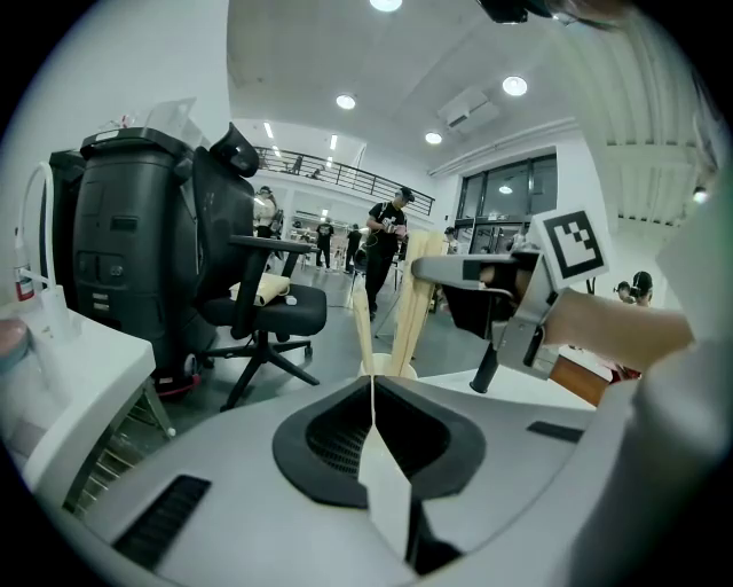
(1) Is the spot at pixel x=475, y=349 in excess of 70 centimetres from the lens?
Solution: Yep.
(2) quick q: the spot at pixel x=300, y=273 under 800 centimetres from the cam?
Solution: Yep.
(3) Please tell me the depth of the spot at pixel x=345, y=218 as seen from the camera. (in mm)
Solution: 5148
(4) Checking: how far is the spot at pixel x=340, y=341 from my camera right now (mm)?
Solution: 1373
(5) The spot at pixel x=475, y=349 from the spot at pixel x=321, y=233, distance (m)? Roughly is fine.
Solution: 4.40
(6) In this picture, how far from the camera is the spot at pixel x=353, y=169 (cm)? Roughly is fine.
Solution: 479
